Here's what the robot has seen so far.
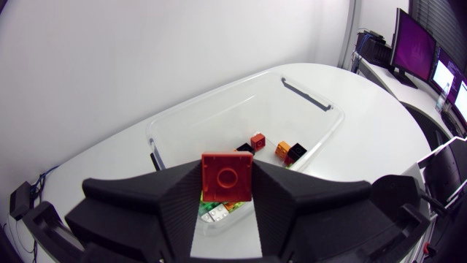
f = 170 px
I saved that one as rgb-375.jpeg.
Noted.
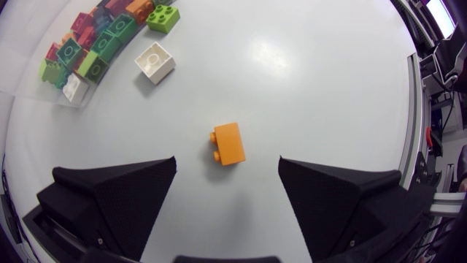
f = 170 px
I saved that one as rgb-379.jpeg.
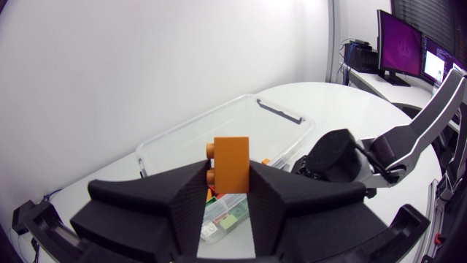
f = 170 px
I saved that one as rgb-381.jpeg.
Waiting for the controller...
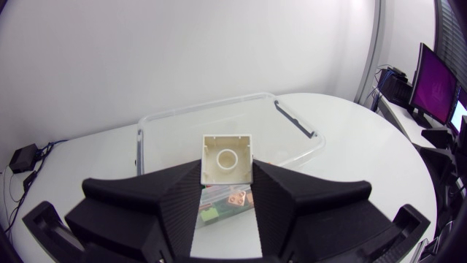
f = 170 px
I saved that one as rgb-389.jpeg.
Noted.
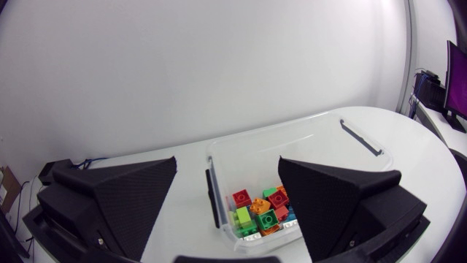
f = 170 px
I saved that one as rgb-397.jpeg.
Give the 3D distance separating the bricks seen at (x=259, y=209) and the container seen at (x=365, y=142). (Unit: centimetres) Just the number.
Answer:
23.8
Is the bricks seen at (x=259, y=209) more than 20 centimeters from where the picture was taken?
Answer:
Yes
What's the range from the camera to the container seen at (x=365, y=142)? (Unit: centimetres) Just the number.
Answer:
22.4
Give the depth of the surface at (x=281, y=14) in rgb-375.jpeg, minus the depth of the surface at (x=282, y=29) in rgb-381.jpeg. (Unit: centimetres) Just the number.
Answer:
-15.5
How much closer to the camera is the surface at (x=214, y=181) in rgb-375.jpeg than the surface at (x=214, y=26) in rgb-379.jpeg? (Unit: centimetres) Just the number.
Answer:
8.3
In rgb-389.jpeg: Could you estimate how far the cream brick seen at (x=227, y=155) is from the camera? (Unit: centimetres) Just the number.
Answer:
10.6
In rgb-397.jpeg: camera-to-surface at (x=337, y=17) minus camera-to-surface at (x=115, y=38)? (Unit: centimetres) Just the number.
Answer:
9.6
